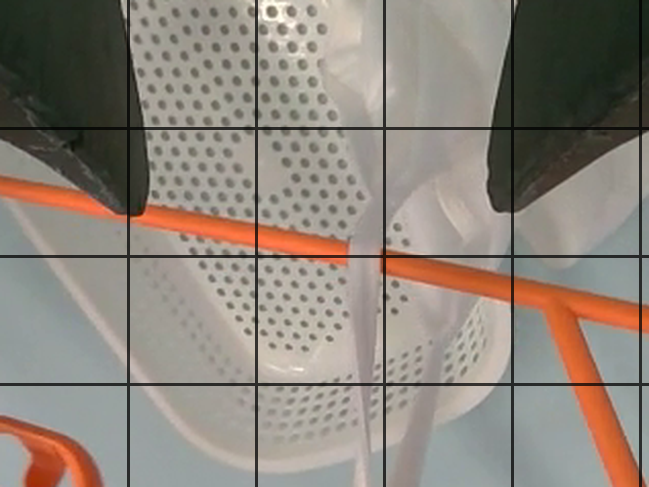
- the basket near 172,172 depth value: 0.544 m
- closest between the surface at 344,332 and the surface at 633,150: the surface at 633,150
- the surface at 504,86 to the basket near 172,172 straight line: 0.426 m
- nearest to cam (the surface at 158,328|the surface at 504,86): the surface at 504,86
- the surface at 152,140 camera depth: 0.538 m
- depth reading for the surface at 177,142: 0.534 m
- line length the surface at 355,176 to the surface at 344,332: 0.116 m
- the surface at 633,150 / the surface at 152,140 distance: 0.304 m
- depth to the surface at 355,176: 0.517 m
